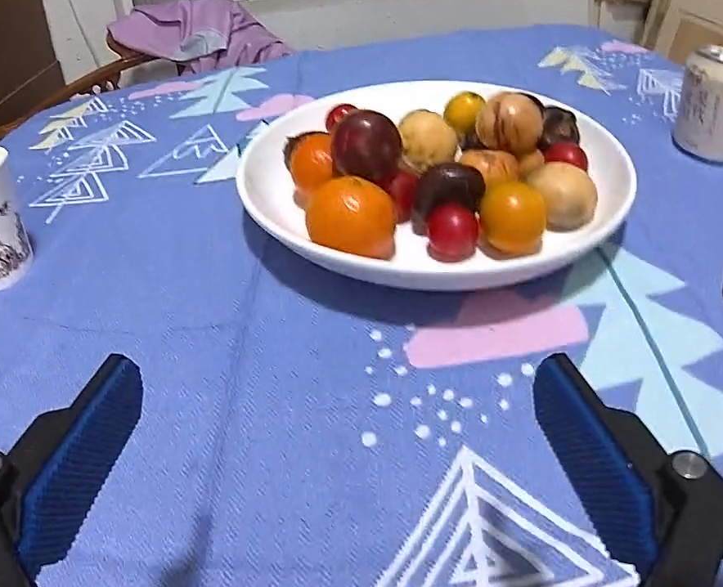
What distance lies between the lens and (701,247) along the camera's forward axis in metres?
0.268

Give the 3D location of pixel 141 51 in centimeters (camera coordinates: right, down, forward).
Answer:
(-51.1, -54.9, 98.9)

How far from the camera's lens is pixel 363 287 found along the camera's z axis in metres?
0.268

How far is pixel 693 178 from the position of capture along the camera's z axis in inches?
12.87

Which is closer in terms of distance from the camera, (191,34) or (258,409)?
(258,409)

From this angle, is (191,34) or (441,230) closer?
(441,230)

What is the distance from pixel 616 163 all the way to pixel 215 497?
0.298 meters

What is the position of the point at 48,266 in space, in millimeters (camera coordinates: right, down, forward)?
(-217, -13, 302)

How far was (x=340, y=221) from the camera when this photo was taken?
24.3cm

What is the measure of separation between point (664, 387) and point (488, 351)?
0.288 ft

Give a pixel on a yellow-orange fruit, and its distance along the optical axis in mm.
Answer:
(513, 218), 247 mm

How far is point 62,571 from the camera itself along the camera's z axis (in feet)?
0.497

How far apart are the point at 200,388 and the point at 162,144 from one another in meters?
0.298

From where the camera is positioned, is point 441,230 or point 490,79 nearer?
point 441,230

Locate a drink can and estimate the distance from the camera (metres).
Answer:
(713,114), 0.314 metres

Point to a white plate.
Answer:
[607, 208]

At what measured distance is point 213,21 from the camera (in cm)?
97.3

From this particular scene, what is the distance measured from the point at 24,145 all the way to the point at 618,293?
60.0 centimetres

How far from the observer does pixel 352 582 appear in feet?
0.510

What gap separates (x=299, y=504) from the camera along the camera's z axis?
7.10 inches
